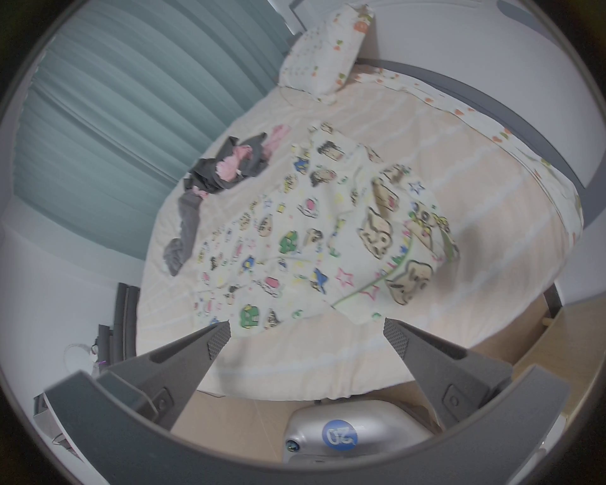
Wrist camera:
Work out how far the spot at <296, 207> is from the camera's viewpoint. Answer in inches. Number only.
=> 13.1
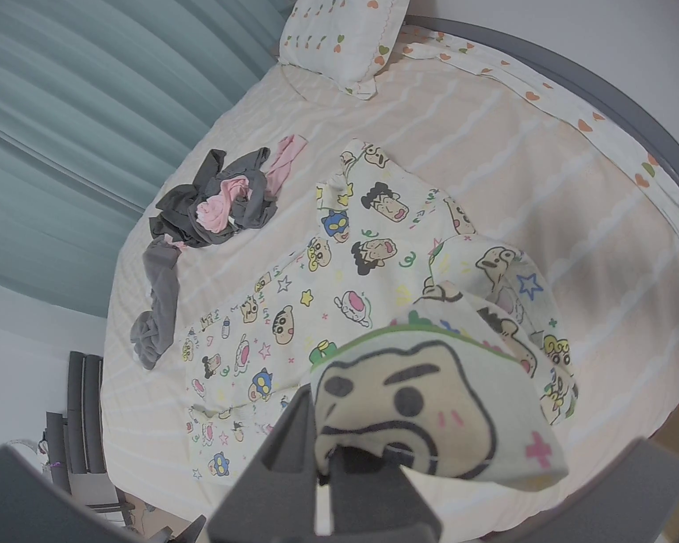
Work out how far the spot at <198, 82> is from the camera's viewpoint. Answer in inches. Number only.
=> 34.2
